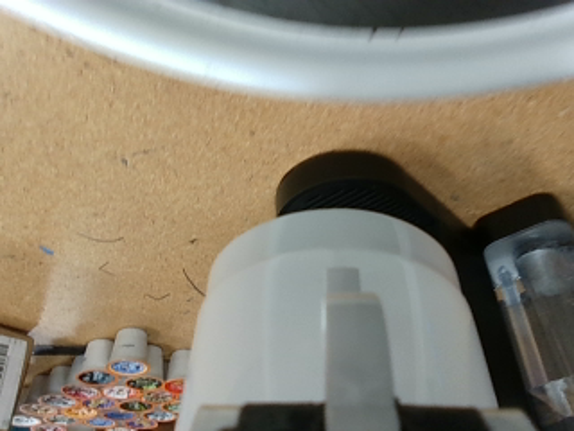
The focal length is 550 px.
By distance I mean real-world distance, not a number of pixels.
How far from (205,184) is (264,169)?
0.171 ft

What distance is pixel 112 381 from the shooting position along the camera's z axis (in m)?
0.683

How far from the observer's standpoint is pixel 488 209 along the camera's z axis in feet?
1.653

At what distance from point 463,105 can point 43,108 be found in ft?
0.977

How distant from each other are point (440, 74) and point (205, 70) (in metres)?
0.059

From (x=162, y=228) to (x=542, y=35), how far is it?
1.364ft

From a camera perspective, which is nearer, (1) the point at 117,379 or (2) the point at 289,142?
(2) the point at 289,142

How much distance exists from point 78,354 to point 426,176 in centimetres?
51.0

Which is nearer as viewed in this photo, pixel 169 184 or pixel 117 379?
pixel 169 184

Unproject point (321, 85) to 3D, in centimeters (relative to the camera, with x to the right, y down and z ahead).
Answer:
(0.7, -3.3, 14.0)

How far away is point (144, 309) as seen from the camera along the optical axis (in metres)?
0.628

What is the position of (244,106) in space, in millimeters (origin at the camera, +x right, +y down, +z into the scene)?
(-37, -77, 391)

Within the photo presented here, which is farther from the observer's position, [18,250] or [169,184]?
[18,250]

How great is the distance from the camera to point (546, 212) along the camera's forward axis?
18.77 inches

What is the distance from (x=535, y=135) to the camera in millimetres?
430

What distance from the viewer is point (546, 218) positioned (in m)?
0.474

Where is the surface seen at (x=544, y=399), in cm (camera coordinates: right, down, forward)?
(19.0, 14.2, 42.4)

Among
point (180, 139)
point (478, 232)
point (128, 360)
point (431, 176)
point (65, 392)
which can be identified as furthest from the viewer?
point (65, 392)

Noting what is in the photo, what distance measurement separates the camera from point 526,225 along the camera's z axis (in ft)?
1.579

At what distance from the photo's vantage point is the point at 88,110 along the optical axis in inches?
15.27

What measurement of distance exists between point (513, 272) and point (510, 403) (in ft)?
0.416

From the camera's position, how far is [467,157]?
0.446 meters

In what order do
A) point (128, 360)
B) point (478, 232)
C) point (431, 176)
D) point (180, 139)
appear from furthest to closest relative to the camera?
1. point (128, 360)
2. point (478, 232)
3. point (431, 176)
4. point (180, 139)
